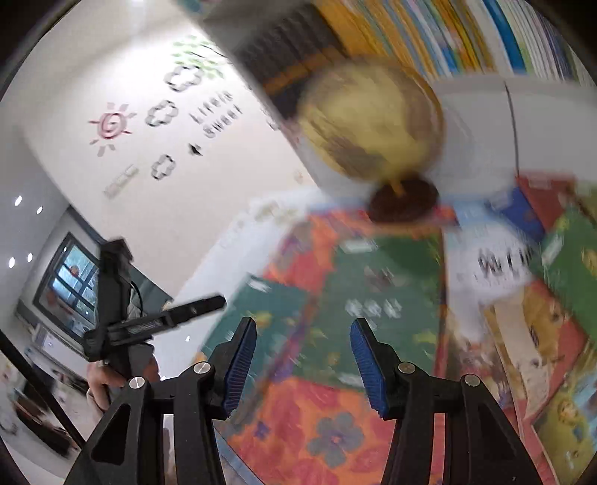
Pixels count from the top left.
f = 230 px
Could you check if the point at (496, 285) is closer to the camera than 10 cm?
no
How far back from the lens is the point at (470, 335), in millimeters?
175 mm, roughly.
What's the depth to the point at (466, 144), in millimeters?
About 302 mm from the camera.
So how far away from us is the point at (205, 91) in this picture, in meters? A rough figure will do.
That's 1.29 m.
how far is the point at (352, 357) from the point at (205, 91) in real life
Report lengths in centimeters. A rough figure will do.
I get 196 cm.
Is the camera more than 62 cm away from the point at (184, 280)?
yes
